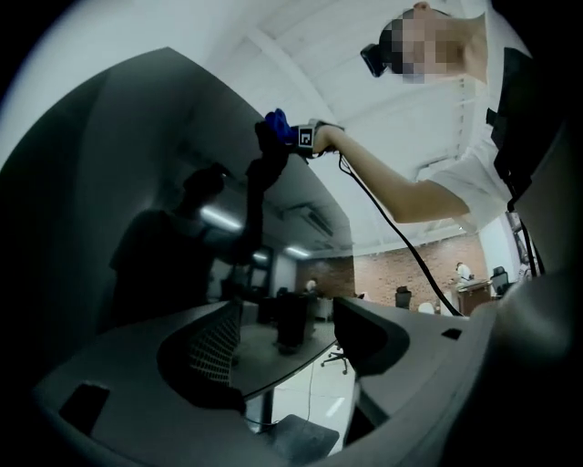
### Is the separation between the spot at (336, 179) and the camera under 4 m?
yep

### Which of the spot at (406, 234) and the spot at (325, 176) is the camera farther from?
the spot at (406, 234)

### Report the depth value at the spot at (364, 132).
1.39 m

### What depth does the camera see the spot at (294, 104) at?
1.18 m

